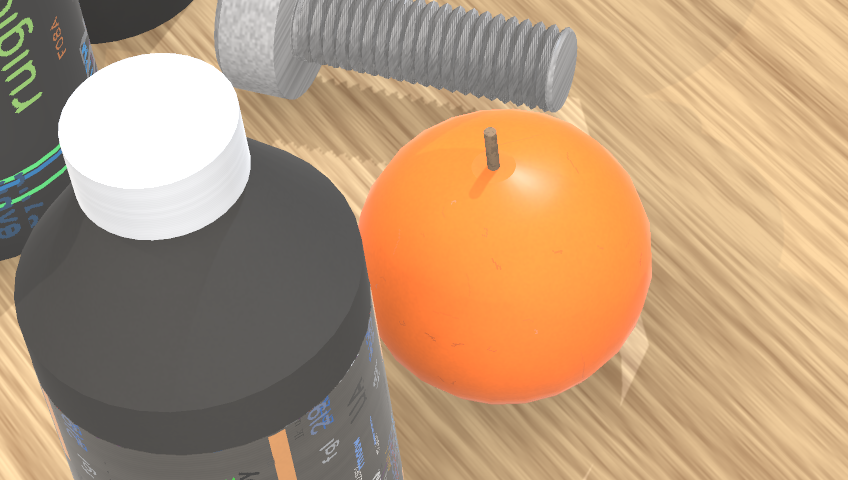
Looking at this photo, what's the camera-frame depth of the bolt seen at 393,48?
21.9 inches
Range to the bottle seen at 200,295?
16.1 inches
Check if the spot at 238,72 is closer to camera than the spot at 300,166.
no
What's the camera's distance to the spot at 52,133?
20.9 inches
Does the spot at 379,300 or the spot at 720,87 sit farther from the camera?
the spot at 720,87
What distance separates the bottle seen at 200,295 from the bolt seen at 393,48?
6.3 inches
